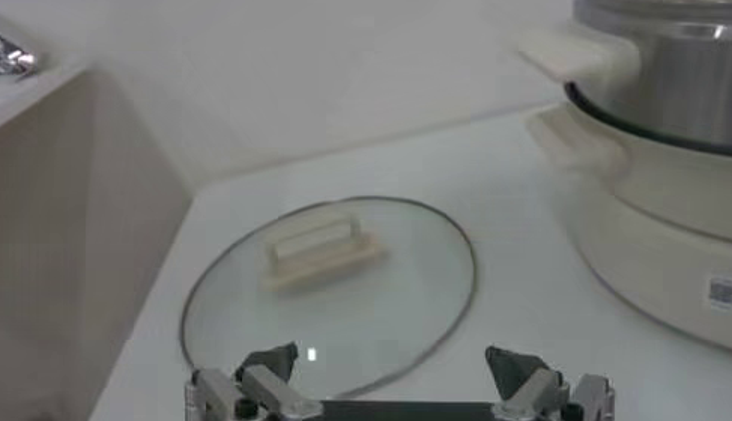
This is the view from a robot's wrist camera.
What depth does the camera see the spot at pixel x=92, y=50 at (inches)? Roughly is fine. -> It's about 25 inches away.
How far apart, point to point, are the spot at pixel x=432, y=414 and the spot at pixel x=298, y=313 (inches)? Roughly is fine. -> 12 inches or so.
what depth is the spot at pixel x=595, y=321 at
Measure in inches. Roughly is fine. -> Maybe 14 inches.
